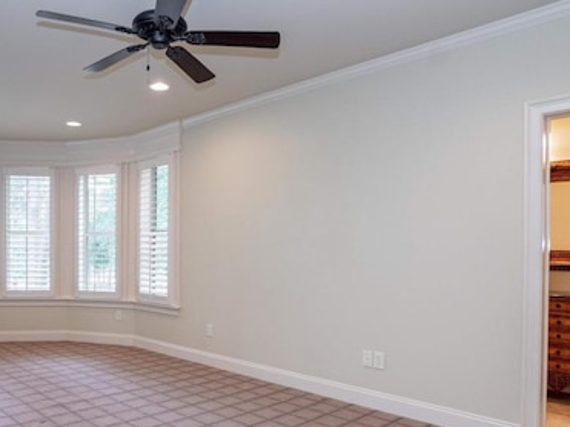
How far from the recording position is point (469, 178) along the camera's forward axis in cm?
371

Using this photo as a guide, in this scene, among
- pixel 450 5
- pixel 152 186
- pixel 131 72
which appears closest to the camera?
pixel 450 5

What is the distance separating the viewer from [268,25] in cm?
337

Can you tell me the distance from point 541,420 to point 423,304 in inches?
39.3

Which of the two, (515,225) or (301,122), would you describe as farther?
(301,122)

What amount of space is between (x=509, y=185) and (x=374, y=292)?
1211 mm

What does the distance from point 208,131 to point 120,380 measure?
2.73 meters

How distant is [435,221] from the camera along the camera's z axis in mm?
3829

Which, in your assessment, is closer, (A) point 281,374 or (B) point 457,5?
(B) point 457,5

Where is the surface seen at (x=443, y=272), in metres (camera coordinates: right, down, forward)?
(1.09, 0.43, 3.77)

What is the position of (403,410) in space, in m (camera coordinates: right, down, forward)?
(0.87, 1.49, 3.87)

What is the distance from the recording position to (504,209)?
3551 millimetres

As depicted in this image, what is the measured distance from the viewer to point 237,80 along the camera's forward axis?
4.42 meters

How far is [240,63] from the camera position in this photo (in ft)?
13.2

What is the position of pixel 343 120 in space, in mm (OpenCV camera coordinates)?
(453, -756, 4367)

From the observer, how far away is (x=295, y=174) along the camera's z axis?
4652 millimetres

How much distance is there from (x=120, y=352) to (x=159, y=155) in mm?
2417

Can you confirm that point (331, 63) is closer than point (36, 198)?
Yes

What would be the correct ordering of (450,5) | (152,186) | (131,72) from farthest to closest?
(152,186) > (131,72) > (450,5)

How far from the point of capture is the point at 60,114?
5129 mm

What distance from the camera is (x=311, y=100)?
4586mm

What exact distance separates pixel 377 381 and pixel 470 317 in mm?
901

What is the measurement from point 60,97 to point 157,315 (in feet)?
8.97
